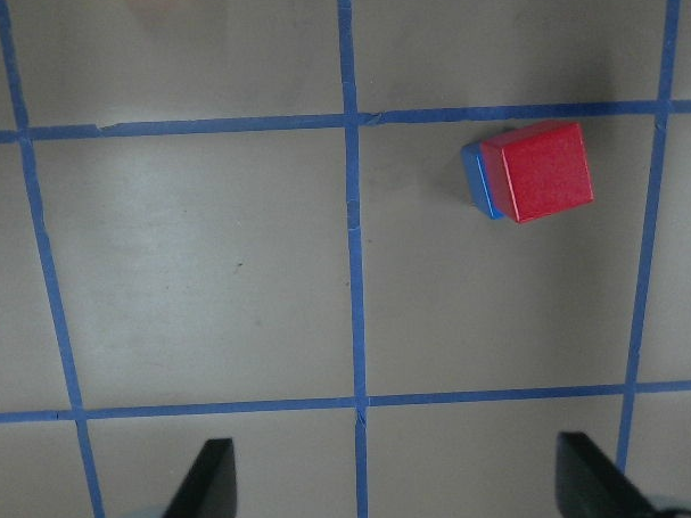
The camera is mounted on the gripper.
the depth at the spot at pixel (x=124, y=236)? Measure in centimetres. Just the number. 42.3
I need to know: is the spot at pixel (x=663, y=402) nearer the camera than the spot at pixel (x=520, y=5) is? No
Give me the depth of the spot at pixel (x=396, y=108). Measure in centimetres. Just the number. 39.8
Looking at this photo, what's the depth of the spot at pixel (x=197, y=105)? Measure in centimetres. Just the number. 39.6
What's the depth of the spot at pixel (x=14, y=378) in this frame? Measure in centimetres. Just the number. 45.6
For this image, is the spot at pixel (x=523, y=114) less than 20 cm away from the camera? No
